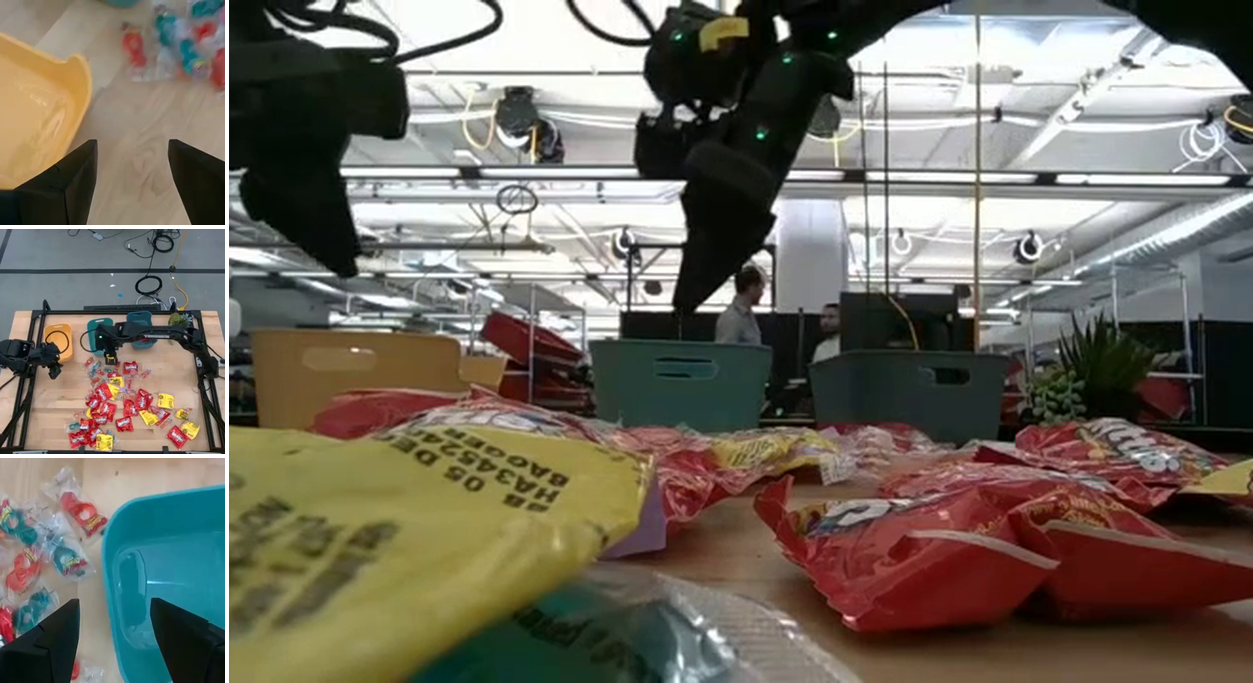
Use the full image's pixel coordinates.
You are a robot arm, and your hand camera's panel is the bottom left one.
sideways move needed to align with the teal bin at (207,577)? Tell me briefly.
11.4 cm to the right, roughly.

Please estimate how far the teal bin at (207,577) lies ahead of the gripper tips along its pointing axis. Tell me briefly.
About 11.0 cm.

